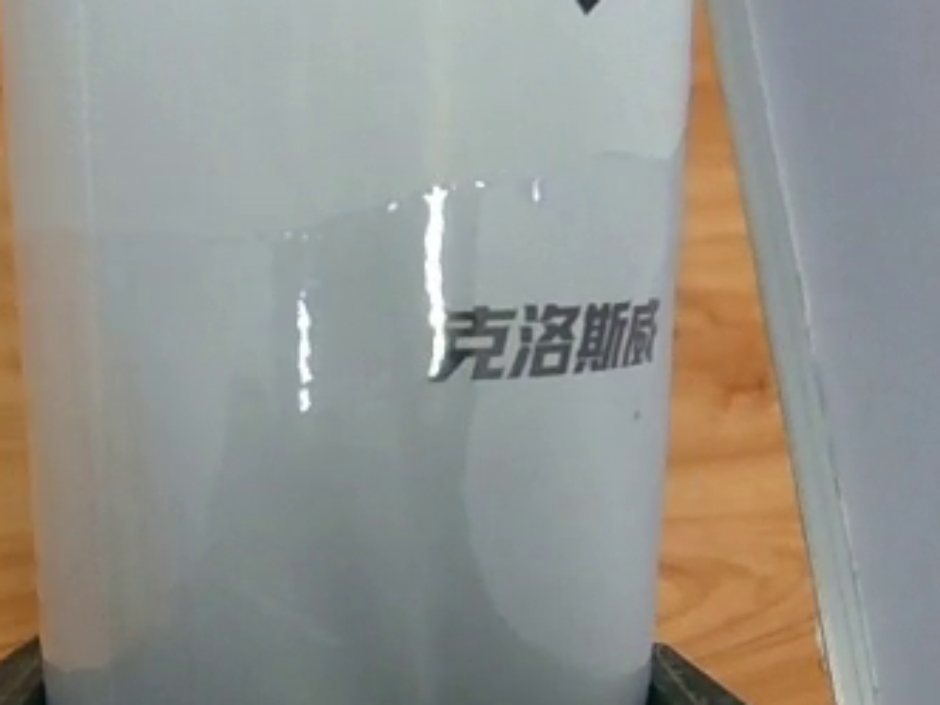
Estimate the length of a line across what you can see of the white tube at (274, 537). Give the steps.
Real span ≈ 5.2 cm
Edges: (38, 537), (655, 537)
Apparent span = 655 − 38 = 617 px
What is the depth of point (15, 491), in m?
0.255
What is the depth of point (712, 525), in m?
0.333
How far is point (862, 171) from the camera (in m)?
0.396
